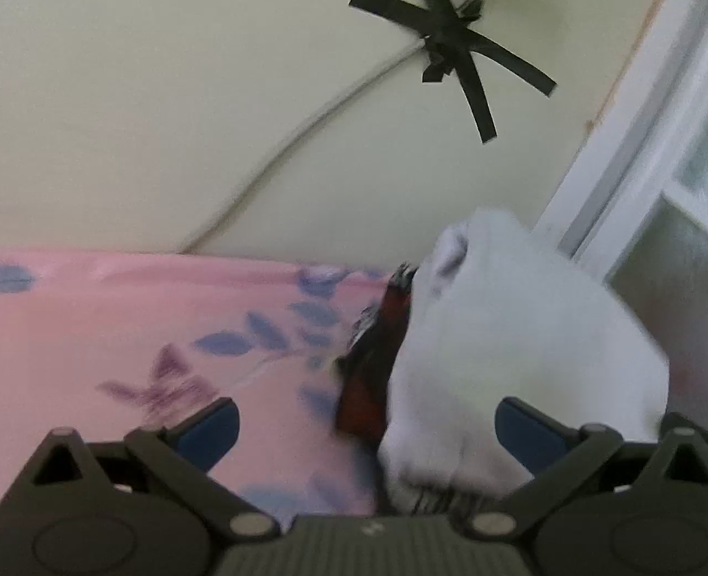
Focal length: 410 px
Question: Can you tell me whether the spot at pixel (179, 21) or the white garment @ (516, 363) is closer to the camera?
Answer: The white garment @ (516, 363).

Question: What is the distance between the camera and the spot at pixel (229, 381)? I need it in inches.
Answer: About 9.3 inches.

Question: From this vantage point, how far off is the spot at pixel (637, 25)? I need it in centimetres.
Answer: About 32.0 centimetres.

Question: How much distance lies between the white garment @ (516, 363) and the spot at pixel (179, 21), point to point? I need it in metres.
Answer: About 0.267 metres.

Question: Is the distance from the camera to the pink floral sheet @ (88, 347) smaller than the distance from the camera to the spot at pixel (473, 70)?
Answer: Yes.

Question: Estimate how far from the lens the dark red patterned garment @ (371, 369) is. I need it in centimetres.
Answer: About 22.3 centimetres.

